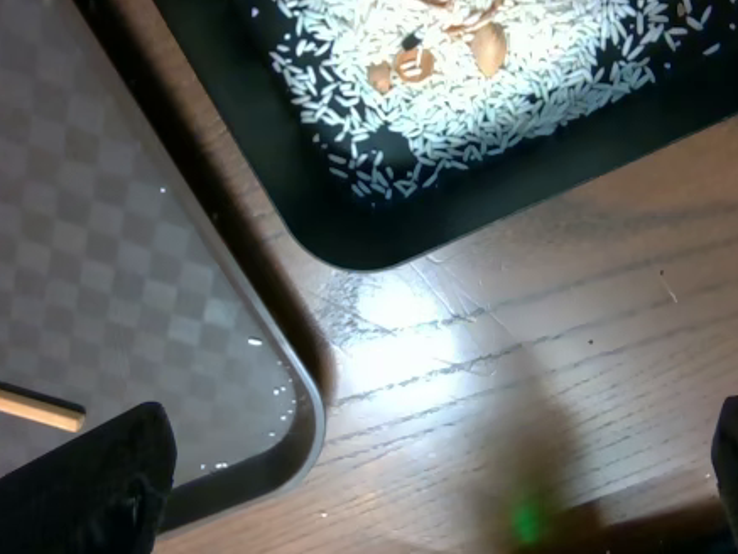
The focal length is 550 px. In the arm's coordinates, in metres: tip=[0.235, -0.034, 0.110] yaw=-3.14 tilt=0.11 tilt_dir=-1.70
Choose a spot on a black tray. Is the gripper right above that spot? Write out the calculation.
Black tray: at (455, 235)
Where the gripper would land: (428, 238)
Error right in the picture ≈ 0.008 m
Error up in the picture ≈ 0.013 m
Picture right, in the arm's axes = (cos(yaw), sin(yaw)) = (cos(-3.14), sin(-3.14)) = (-1.000, -0.002)
Picture up, in the arm's axes = (-sin(yaw), cos(yaw)) = (0.002, -1.000)
Move = error right × picture right + error up × picture up = 0.008 × (-1.000, -0.002) + 0.013 × (0.002, -1.000) = (-0.008, -0.013) m
Target = tip + move = (0.235, -0.034) + (-0.008, -0.013) = (0.227, -0.047) m
Length of the move = √((-0.008)² + (-0.013)²) = 0.015 m
Lined up (within 0.02 m)? 0.015 < 0.02, so yes
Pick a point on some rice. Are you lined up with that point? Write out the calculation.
Rice: at (466, 65)
Where the gripper would land: (428, 238)
Error right in the picture ≈ 0.012 m
Error up in the picture ≈ 0.064 m
Picture right, in the arm's axes = (cos(yaw), sin(yaw)) = (cos(-3.14), sin(-3.14)) = (-1.000, -0.002)
Picture up, in the arm's axes = (-sin(yaw), cos(yaw)) = (0.002, -1.000)
Move = error right × picture right + error up × picture up = 0.012 × (-1.000, -0.002) + 0.064 × (0.002, -1.000) = (-0.012, -0.064) m
Target = tip + move = (0.235, -0.034) + (-0.012, -0.064) = (0.223, -0.098) m
Length of the move = √((-0.012)² + (-0.064)²) = 0.065 m
Lined up (within 0.02 m)? 0.065 ≥ 0.02, so no
